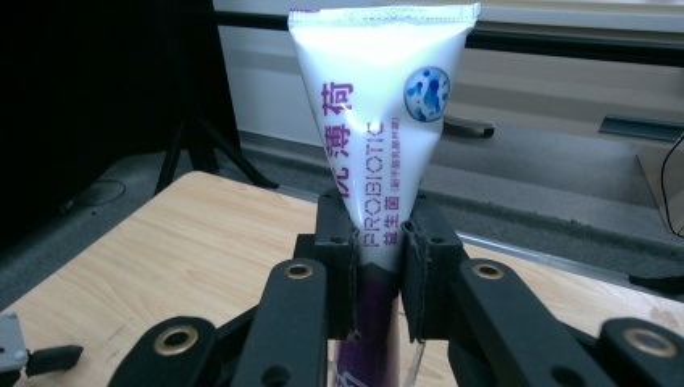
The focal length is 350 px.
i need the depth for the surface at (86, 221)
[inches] Approx. 54.2 in
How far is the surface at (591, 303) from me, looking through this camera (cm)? Approx. 39.5 cm
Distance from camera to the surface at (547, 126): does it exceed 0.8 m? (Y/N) Y
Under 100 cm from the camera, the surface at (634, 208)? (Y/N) N
